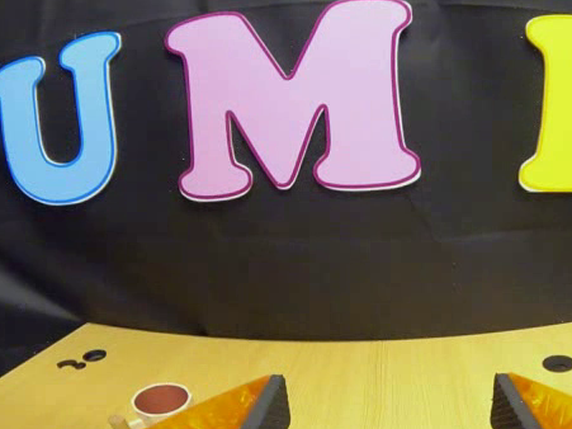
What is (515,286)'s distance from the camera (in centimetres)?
58.5

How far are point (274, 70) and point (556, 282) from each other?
59.2cm

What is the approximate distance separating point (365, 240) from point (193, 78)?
375 millimetres

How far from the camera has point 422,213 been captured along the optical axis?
1.874 ft

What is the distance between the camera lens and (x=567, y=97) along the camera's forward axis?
0.469 m

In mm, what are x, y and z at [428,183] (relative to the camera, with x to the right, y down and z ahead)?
(201, -50, 554)

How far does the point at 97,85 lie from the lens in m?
0.578

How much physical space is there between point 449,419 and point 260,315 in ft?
1.221

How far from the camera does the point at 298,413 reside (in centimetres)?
50.4

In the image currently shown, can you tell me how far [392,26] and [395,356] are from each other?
1.900ft

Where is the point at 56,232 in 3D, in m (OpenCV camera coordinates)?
(-0.447, 0.042, 0.698)

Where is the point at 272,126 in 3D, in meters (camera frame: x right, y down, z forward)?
(-0.022, -0.138, 0.557)

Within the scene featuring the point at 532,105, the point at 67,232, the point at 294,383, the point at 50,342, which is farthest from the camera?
the point at 50,342

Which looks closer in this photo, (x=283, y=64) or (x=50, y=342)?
(x=283, y=64)

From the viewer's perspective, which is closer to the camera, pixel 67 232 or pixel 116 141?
pixel 116 141

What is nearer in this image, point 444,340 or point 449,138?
point 449,138

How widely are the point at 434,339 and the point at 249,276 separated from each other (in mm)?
341

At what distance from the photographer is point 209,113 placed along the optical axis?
566 millimetres

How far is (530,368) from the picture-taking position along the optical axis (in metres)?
0.500

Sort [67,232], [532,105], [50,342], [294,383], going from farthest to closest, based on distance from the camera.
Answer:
[50,342], [67,232], [294,383], [532,105]

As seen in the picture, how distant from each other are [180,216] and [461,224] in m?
0.434

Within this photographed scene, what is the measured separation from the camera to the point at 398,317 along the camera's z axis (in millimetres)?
647

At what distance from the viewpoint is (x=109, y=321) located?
0.784m
